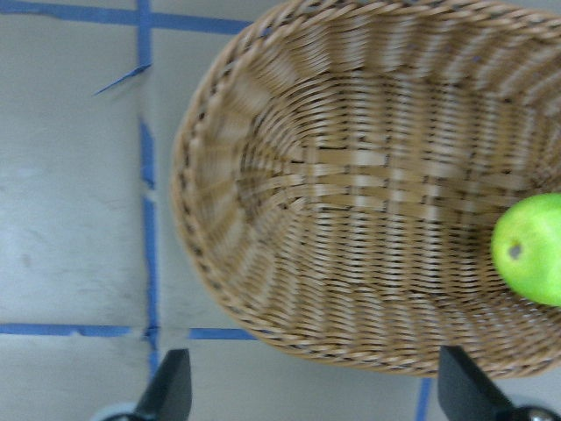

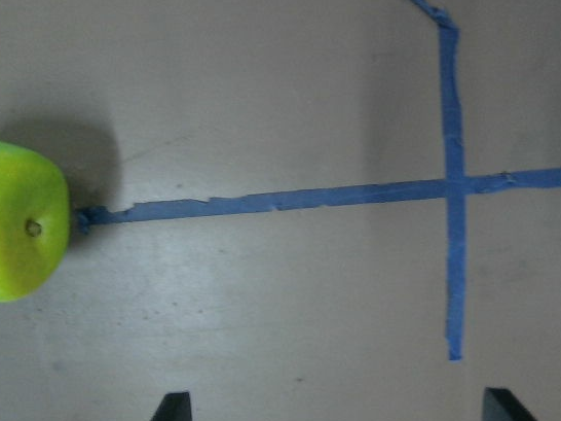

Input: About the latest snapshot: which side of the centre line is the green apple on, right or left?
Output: Left.
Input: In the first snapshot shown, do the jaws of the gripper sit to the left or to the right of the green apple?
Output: Left.
